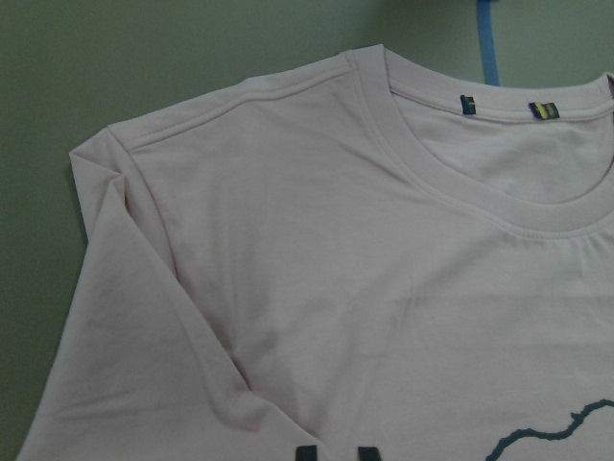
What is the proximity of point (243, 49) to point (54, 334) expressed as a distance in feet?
0.54

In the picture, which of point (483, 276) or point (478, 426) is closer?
point (478, 426)

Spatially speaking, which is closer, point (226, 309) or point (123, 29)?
point (226, 309)

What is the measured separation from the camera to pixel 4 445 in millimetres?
166

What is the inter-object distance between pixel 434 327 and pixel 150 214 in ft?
0.47

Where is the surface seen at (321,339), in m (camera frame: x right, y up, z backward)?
(0.006, -0.048, -0.202)

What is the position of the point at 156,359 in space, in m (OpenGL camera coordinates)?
(-0.062, -0.052, -0.185)

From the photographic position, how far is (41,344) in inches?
7.02

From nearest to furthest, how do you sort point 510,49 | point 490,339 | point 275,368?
point 275,368, point 490,339, point 510,49

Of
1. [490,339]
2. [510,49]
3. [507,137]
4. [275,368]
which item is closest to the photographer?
[275,368]

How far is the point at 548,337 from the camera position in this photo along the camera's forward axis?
22.9cm

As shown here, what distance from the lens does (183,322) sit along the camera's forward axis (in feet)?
0.63

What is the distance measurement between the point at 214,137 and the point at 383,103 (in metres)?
0.10

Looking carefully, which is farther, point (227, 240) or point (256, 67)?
point (256, 67)

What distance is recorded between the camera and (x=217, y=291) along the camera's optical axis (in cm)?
19.8

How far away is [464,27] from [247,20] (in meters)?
0.14

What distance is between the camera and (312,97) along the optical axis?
0.24 metres

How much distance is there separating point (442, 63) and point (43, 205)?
0.23 meters

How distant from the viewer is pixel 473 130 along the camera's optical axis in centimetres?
25.6

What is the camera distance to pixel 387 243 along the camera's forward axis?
8.81 inches

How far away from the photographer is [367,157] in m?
0.23

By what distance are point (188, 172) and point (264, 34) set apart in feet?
0.30

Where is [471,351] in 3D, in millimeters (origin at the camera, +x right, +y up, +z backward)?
(80, -58, -217)
